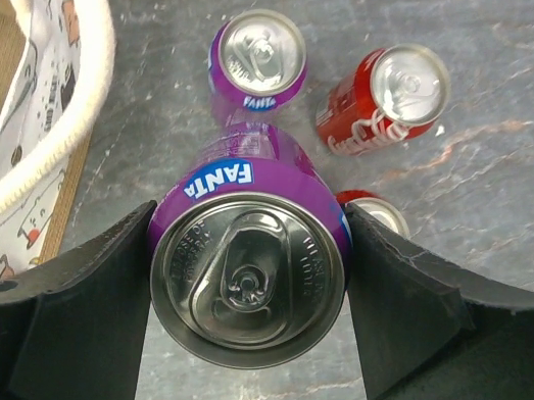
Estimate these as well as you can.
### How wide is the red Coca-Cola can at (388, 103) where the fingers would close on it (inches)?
About 2.3in.

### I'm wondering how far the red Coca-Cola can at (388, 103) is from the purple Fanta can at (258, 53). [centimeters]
About 8.7cm.

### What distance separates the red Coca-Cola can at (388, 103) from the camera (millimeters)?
About 251mm.

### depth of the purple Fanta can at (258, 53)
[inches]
About 9.6in.

